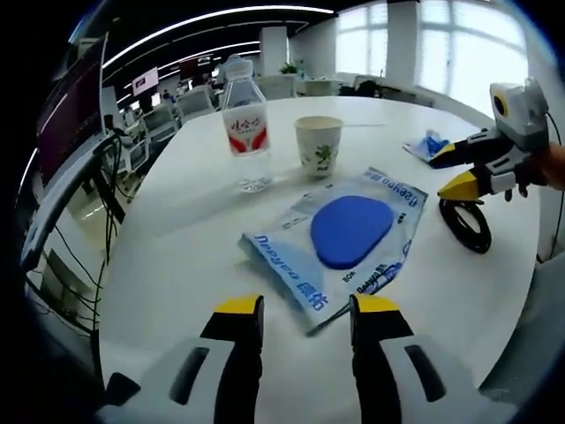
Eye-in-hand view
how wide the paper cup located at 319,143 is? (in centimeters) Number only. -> 5.7
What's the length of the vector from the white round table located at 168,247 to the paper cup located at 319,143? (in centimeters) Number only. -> 23.8
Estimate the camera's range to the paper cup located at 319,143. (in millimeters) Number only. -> 233
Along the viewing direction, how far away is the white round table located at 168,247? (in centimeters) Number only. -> 19.1
